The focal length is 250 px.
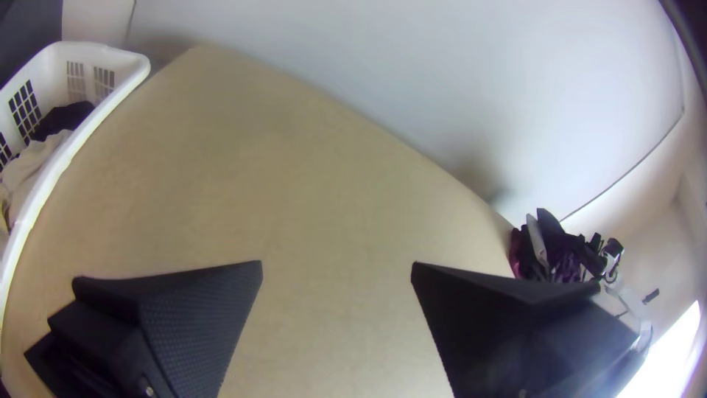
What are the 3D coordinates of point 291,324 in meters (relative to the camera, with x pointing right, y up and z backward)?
(-0.049, -0.132, -0.252)

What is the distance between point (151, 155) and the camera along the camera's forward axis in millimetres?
254

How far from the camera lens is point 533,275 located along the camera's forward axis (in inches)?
22.33

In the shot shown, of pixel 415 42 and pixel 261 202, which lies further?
pixel 415 42

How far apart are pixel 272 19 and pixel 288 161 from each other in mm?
391

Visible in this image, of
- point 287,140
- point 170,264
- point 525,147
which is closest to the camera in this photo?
point 170,264

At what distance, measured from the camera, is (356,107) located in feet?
2.134

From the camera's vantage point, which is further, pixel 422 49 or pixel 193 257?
pixel 422 49

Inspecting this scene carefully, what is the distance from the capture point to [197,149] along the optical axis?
0.295m

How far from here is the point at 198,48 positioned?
0.397 metres

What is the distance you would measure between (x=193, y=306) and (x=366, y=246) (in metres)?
0.321

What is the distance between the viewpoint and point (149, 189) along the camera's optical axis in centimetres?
23.6

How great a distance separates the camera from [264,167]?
341 millimetres

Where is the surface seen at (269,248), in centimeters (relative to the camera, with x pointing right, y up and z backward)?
(-7.7, -5.1, -28.7)

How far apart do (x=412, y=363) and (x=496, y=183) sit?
29.57 inches

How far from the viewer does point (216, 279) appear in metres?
0.069

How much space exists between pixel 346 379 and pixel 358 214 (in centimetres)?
23.8

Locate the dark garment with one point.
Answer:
(67, 117)
